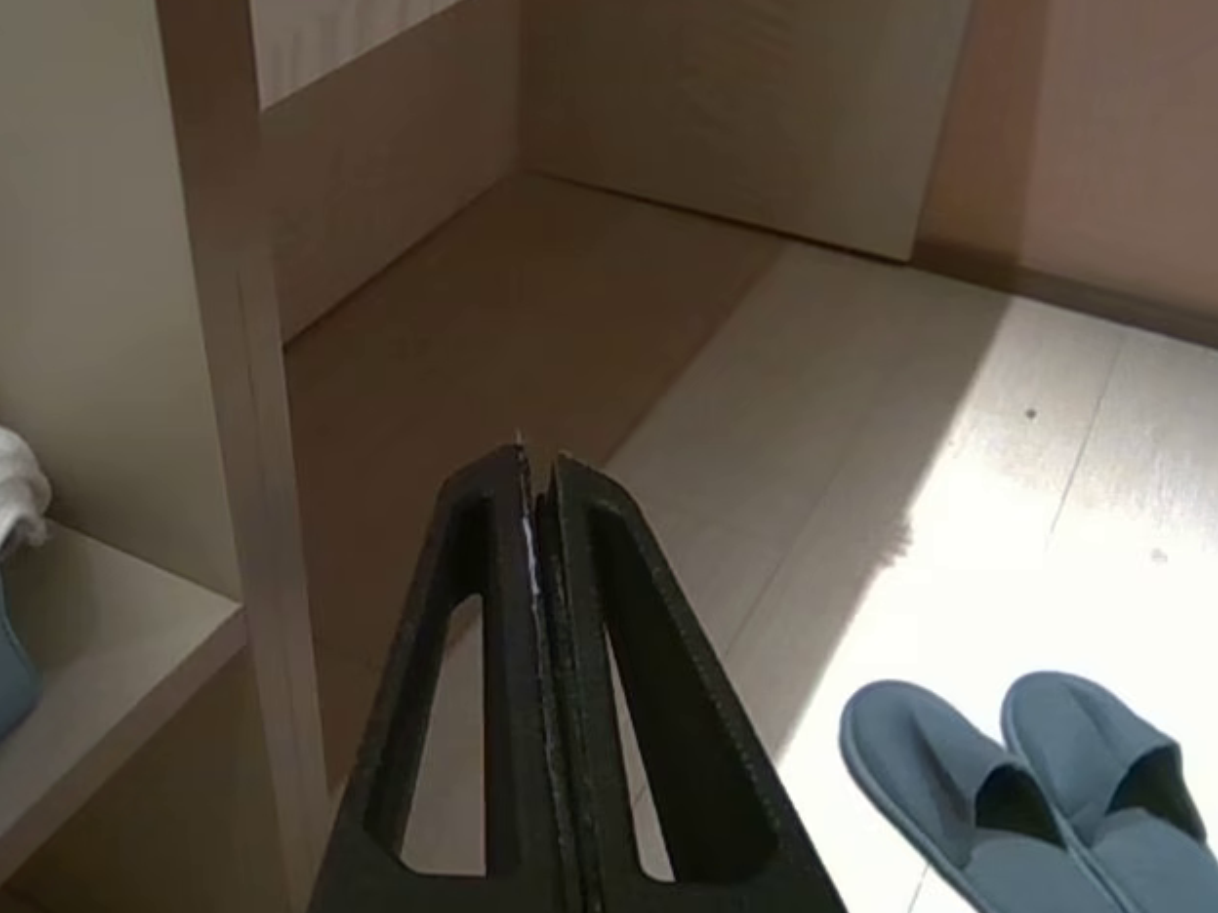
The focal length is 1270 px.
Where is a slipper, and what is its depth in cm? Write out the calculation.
Location: (941, 777)
Endpoints: (952, 884), (1044, 796)
Apparent size = sqrt((1044 - 952)^2 + (884 - 796)^2) = 127 px
True size ≈ 8.9 cm
Distance from the camera = focal length * true size / apparent size = 1270 * 8.9 / 127 = 89.0 cm
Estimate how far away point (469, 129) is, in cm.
156.9
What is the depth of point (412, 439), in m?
1.262
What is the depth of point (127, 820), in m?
0.624
